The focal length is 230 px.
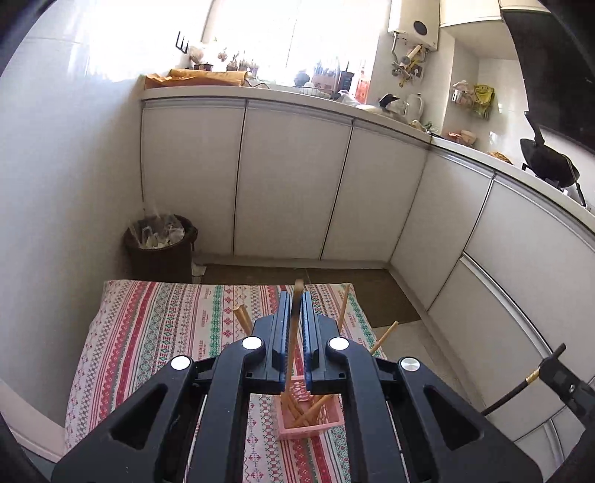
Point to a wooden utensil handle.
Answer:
(294, 334)

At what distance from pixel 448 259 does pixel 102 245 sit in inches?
47.41

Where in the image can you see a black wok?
[547,164]

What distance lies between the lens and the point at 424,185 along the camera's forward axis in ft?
2.992

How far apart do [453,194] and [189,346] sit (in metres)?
0.980

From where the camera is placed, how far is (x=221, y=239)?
0.925m

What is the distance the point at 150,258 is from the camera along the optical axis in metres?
0.604

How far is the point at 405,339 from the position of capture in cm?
82.7

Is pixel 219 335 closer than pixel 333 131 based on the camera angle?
Yes

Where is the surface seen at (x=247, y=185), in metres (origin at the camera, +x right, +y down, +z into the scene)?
(-0.187, -0.218, 0.827)

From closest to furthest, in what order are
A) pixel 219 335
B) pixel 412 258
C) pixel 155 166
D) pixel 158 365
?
pixel 158 365 → pixel 219 335 → pixel 155 166 → pixel 412 258

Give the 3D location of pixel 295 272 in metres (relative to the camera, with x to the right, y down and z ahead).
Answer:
(-0.011, 0.137, 1.088)

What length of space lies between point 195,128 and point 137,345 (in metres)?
0.695

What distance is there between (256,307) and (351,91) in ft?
4.414

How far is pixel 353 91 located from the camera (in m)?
1.166

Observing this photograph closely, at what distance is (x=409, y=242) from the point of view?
3.356 feet

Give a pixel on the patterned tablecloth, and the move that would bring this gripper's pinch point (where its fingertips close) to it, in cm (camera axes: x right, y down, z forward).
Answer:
(156, 334), offset (-25.9, 13.4, 20.9)

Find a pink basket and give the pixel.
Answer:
[321, 425]

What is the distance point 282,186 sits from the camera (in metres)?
0.856

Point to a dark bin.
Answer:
(160, 245)

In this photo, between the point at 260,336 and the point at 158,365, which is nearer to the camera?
the point at 260,336

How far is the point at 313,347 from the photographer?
3.00 inches
